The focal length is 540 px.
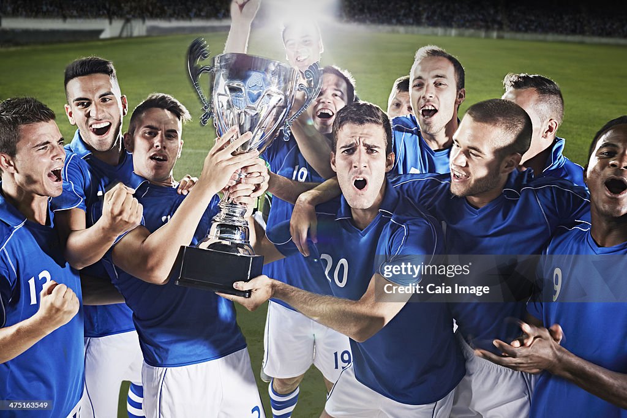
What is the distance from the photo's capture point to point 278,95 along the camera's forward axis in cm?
174

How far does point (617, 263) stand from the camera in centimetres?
174

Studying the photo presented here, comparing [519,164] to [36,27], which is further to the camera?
[36,27]

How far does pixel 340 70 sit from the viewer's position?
1.87m

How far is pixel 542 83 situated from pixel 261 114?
94 centimetres

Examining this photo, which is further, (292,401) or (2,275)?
(292,401)

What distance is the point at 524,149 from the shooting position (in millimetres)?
1733

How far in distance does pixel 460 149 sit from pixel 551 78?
0.43 meters

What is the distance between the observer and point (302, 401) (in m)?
2.29

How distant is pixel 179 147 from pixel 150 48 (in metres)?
0.43

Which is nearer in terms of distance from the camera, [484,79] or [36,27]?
[484,79]

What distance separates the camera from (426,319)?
1.89 metres

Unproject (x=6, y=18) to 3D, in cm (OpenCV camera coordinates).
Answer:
(-118, -74, 210)

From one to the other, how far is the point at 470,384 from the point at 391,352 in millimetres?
304

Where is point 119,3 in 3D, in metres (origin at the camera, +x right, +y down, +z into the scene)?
(-0.75, -0.80, 2.11)

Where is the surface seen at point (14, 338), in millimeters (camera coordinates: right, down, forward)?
(-1013, 440, 1845)

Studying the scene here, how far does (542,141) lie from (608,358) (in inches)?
28.6

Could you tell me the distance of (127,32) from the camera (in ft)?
6.75

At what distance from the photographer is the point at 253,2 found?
1.83 m

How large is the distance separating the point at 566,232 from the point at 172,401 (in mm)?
1489

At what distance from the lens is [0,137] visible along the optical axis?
1.83 meters
